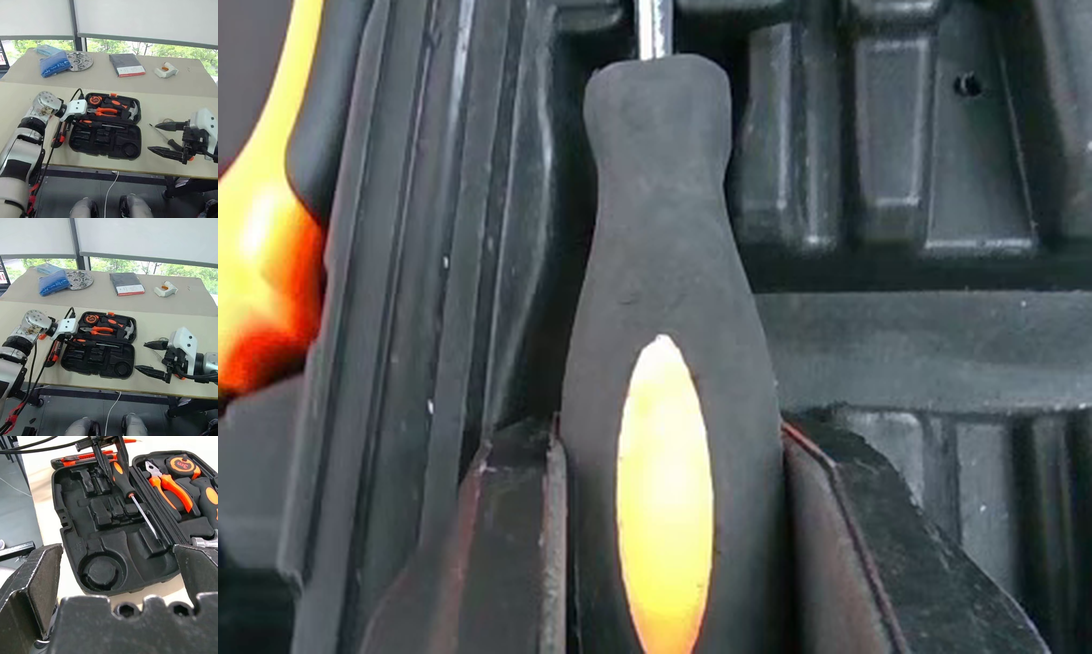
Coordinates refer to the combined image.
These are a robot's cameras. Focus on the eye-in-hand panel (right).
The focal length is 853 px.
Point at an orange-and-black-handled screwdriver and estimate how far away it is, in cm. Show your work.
Position in the image: (661, 483)
Edge pixels: (567, 365), (768, 359)
Size in pixels = √((768 − 567)² + (365 − 359)²) = 201 px
True size ≈ 2.0 cm
Depth = focal length × true size ÷ size in pixels = 853 × 2.0 ÷ 201 = 8.5 cm
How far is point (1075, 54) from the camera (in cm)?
10.3
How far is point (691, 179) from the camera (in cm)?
8.9
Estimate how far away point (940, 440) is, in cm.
10.3
